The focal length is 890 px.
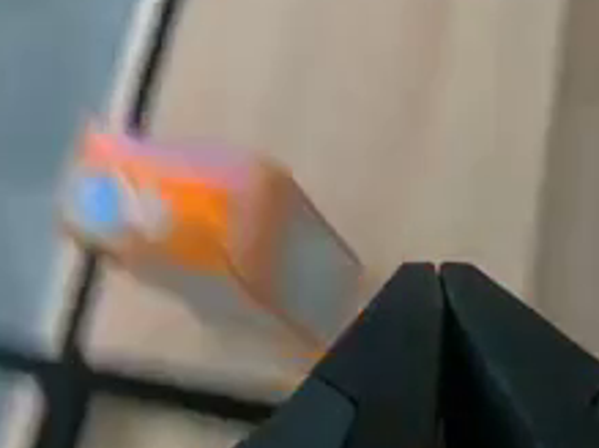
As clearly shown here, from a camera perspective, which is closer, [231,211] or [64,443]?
[231,211]

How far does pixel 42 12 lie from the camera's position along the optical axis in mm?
1678

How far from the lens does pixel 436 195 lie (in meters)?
0.39

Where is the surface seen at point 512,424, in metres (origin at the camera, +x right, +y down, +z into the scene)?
(0.017, 0.016, 0.071)

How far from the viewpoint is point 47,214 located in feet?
5.04

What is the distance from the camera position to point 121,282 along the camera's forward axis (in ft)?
1.38

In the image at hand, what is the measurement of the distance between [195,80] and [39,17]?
134.2 centimetres

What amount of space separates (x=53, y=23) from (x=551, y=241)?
142.6 cm

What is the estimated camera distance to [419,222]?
1.283 ft

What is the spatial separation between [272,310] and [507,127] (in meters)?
0.15

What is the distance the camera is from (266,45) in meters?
0.44

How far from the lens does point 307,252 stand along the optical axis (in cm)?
33.4

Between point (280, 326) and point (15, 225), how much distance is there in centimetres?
129.1

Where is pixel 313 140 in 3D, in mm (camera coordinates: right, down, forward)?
(7, -40, 419)

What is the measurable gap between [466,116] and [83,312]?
21.0 cm

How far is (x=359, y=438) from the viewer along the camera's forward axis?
65mm

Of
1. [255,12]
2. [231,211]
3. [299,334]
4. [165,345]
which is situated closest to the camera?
[231,211]

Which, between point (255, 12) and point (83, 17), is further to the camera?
point (83, 17)

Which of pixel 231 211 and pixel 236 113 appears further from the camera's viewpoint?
pixel 236 113

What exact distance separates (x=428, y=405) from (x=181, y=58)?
40.4cm

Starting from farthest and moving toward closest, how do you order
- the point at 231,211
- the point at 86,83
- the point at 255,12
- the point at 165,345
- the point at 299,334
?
the point at 86,83 > the point at 255,12 > the point at 165,345 > the point at 299,334 > the point at 231,211

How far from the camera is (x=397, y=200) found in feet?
1.30

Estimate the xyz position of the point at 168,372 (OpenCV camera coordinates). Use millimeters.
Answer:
(-57, 65, 403)
